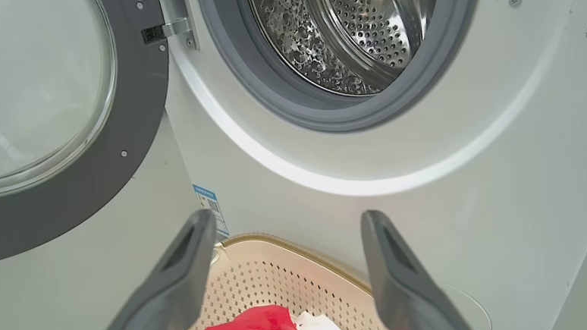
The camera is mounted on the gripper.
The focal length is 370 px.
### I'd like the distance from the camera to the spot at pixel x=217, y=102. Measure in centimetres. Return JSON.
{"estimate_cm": 54.6}

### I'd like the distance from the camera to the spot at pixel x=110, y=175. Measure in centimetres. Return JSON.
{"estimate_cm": 47.2}

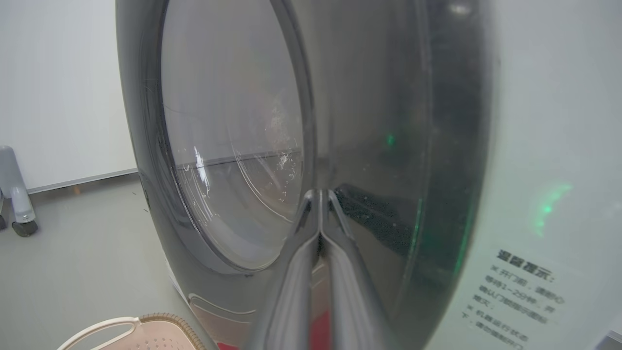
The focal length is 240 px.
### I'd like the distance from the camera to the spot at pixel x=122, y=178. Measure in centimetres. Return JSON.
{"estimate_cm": 100.5}

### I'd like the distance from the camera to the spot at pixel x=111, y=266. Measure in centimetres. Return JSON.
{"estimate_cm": 65.6}

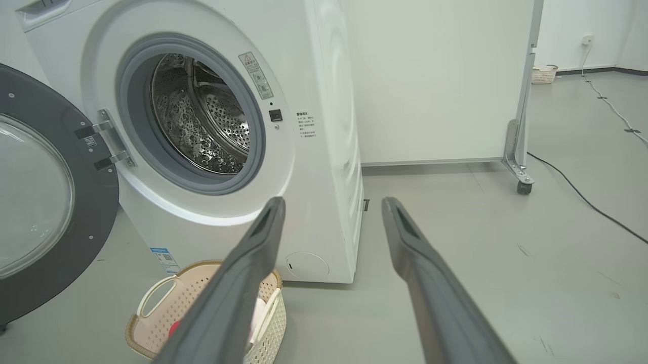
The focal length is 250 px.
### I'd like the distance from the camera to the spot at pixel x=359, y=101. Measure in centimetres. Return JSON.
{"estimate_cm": 93.6}

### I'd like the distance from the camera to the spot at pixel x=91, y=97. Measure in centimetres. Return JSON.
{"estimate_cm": 49.6}

